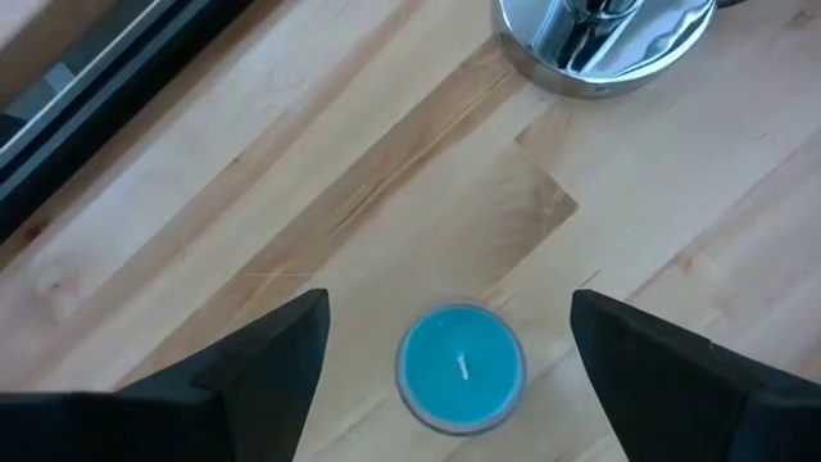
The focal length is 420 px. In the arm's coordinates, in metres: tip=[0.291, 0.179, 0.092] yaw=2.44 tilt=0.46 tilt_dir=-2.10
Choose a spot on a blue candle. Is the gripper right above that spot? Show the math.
Blue candle: at (459, 358)
Spot straight below the gripper: (452, 294)
Offset right in the picture ~ 0.002 m
Offset up in the picture ~ -0.024 m
Picture right, in the arm's axes = (cos(yaw), sin(yaw)) = (cos(2.44), sin(2.44)) = (-0.764, 0.645)
Picture up, in the arm's axes = (-sin(yaw), cos(yaw)) = (-0.645, -0.764)
Move = offset right * picture right + offset up * picture up = 0.002 * (-0.764, 0.645) + (-0.024) * (-0.645, -0.764) = (0.014, 0.020) m
New position = tip + move = (0.291, 0.179) + (0.014, 0.020) = (0.305, 0.199) m
Length of the move = sqrt(0.014**2 + 0.020**2) = 0.024 m
Lined up (within 0.02 m)? 0.024 >= 0.02, so no
